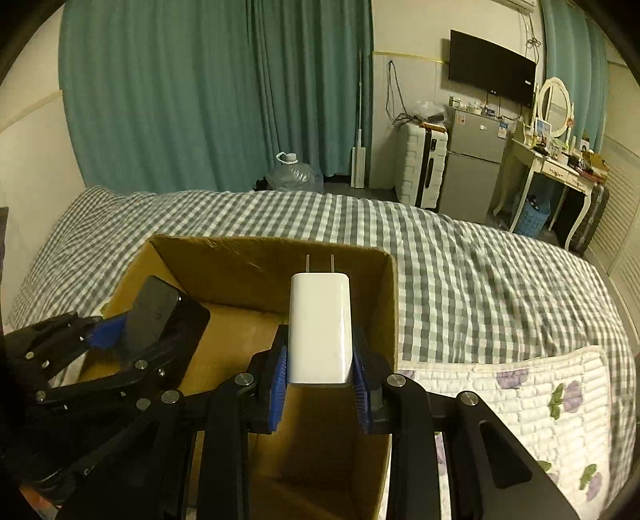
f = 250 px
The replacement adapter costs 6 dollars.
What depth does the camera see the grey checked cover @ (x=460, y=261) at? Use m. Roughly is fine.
0.30m

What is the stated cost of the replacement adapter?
The replacement adapter costs 6 dollars.

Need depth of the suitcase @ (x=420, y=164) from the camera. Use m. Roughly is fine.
1.38m

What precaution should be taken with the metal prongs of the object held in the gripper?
Avoid bending them.

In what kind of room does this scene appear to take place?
The scene appears to take place in a bedroom.

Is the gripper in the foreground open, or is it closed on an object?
Closed on an object.

